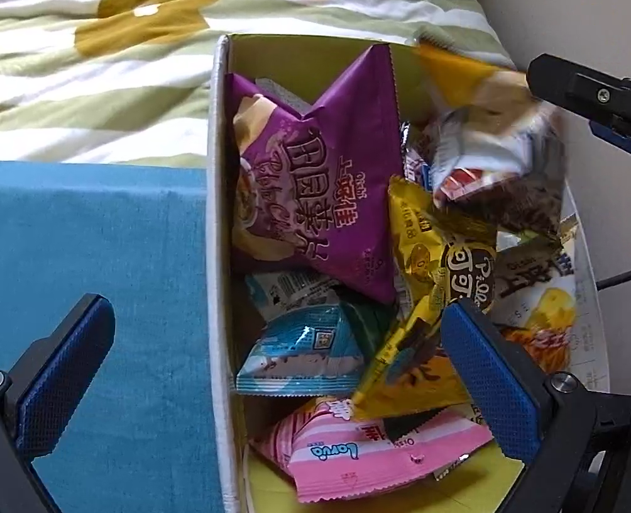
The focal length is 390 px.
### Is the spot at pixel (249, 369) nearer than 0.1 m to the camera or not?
No

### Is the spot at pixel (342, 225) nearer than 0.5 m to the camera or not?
Yes

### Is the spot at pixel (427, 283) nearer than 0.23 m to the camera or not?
Yes

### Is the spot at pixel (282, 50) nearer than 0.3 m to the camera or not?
Yes

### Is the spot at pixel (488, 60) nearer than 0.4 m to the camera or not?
No

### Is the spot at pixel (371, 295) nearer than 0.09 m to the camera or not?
No

